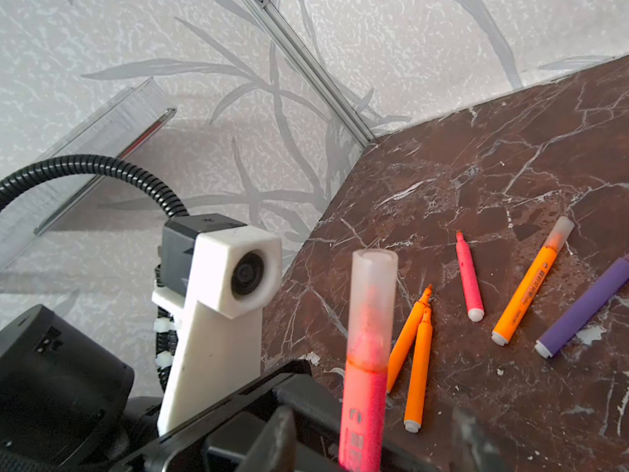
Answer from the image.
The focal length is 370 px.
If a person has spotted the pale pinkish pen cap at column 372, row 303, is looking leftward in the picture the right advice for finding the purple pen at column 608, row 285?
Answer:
no
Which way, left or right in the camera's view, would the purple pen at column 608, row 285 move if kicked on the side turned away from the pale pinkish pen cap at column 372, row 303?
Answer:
left
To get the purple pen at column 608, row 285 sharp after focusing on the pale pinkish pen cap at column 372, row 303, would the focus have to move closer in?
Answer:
no
